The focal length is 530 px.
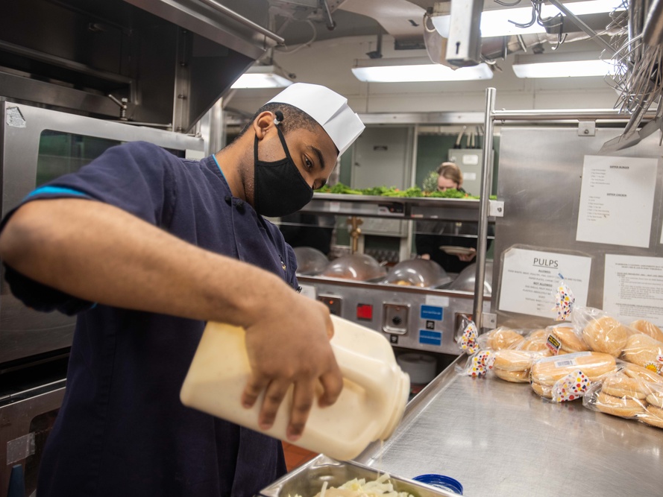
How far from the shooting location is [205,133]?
3.48 meters

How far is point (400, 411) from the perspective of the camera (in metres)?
0.80

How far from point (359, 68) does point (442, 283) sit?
232 cm

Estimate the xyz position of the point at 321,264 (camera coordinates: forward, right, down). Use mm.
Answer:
(3851, -69, 118)

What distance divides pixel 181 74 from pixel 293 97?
156cm

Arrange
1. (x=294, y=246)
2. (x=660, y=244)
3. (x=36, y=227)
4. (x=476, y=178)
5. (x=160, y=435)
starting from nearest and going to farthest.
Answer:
(x=36, y=227) → (x=160, y=435) → (x=660, y=244) → (x=294, y=246) → (x=476, y=178)

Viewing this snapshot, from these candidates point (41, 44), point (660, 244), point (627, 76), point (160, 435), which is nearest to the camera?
point (160, 435)

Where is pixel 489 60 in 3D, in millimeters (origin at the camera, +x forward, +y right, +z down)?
(3114, 933, -1108)

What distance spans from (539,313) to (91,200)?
5.91 ft

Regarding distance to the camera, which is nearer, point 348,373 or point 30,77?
point 348,373

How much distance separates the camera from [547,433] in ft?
4.72

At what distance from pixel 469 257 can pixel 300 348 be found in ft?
12.4

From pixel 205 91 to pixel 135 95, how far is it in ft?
1.23

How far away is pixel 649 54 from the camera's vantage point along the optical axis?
3.53ft

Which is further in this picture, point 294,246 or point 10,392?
point 294,246

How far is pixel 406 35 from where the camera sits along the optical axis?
4.21m

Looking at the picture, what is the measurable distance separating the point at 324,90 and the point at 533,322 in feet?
4.17

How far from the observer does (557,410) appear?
1.62m

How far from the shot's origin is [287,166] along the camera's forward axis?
4.37ft

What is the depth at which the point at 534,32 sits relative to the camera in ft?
11.3

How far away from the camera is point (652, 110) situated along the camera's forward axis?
1988 mm

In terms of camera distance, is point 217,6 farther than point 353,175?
No

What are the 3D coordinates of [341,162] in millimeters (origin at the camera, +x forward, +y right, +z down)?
(7225, 144, -1163)
